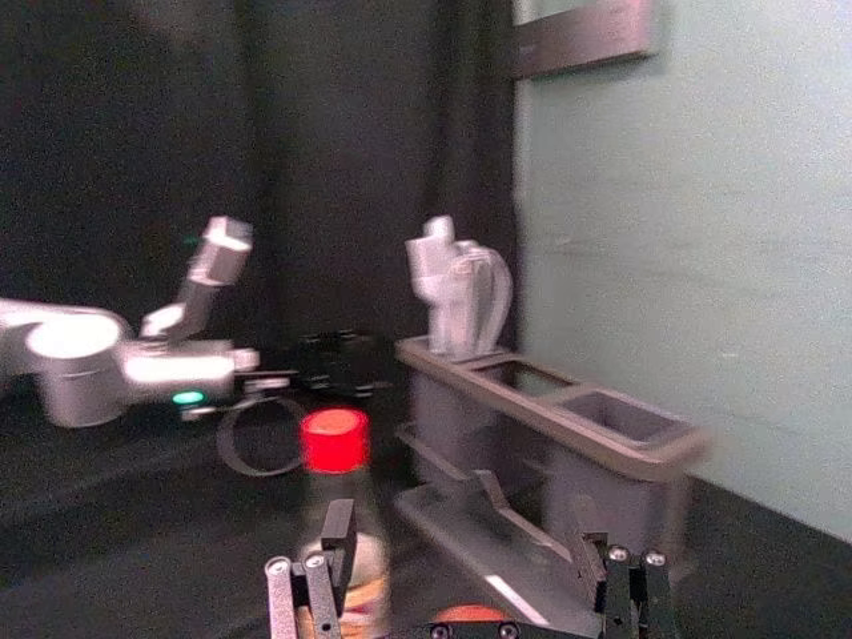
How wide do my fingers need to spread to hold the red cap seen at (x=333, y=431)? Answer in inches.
1.3

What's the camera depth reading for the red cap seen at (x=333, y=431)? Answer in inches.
10.1

